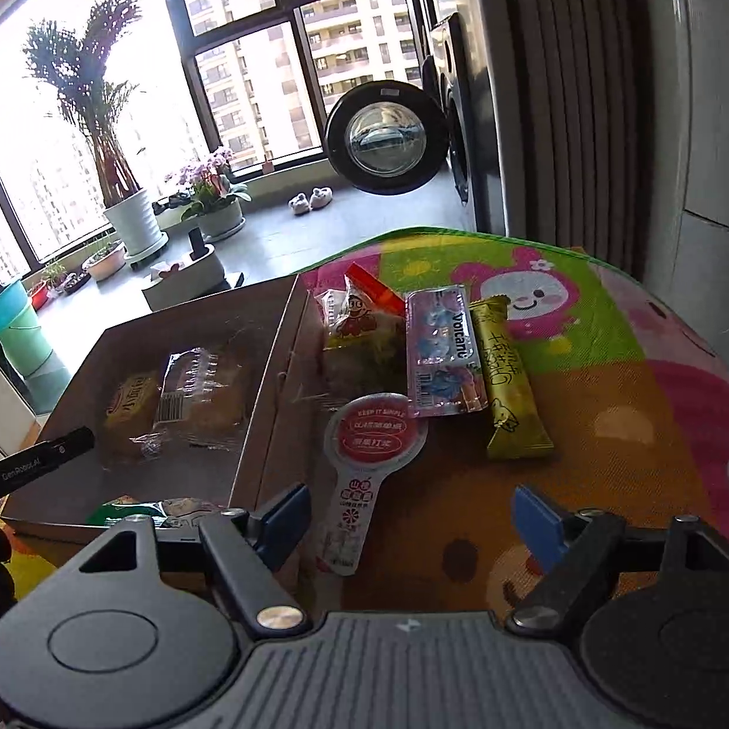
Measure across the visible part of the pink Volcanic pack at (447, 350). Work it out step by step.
Real span ≈ 4.4 cm
Edge pixels: (407, 357), (476, 346)
Span in pixels = √((476 - 407)² + (357 - 346)²) = 70 px
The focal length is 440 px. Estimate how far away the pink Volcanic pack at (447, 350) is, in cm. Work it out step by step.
Depth = focal length · real span / span in pixels = 440 · 4.4 / 70 = 27.7 cm
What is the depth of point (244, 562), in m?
0.07
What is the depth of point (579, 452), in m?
0.22
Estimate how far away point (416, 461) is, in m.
0.24
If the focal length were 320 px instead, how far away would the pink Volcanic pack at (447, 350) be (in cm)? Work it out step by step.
Depth = focal length · real span / span in pixels = 320 · 4.4 / 70 = 20.1 cm
